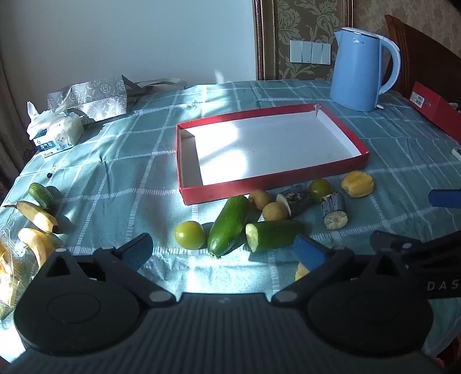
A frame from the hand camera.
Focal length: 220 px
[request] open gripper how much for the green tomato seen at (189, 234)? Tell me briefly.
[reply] 35 mm wide.
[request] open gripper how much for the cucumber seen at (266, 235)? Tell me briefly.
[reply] 31 mm wide.
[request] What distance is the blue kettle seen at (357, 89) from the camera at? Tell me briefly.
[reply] That's 460 mm.
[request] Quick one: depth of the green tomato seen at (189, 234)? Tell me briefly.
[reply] 230 mm, roughly.
